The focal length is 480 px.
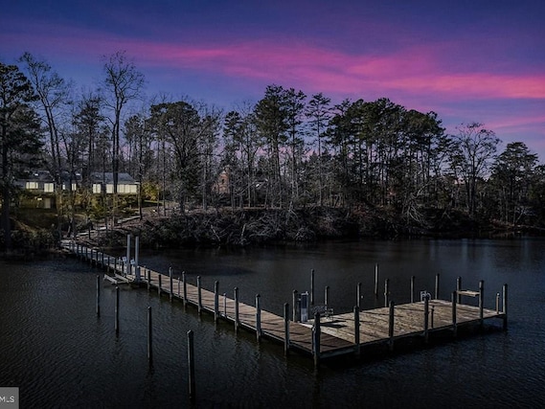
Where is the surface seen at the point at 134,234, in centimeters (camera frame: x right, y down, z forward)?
(-1413, 304, 4842)

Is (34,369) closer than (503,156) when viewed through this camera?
Yes

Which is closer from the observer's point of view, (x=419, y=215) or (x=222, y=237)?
(x=222, y=237)

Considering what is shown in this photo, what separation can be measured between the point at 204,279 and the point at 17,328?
1273 centimetres

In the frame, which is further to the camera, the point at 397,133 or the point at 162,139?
the point at 397,133

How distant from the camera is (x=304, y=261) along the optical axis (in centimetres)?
3997

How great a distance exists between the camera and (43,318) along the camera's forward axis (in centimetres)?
2082

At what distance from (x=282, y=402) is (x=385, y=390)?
3.16m

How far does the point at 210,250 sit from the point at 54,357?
32.1 m

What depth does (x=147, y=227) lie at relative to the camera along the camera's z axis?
5045 cm

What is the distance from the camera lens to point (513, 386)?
48.0 ft

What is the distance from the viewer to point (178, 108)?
56446 mm

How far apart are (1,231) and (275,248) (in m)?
25.8

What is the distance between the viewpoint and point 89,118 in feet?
188

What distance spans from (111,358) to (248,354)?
4662mm

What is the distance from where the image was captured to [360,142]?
2824 inches

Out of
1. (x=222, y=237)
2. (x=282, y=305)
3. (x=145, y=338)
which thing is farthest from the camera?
(x=222, y=237)

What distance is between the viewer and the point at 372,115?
69.2 m

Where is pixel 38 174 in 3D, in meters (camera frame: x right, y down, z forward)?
(-32.56, -4.14, 65.45)

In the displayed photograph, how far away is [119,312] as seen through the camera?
20594 mm

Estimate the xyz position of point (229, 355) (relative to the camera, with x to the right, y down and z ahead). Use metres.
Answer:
(-1.49, 5.24, 16.46)

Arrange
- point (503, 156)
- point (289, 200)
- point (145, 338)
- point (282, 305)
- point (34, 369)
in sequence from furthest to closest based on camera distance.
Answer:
point (503, 156) → point (289, 200) → point (282, 305) → point (145, 338) → point (34, 369)

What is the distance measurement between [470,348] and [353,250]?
30.2 meters
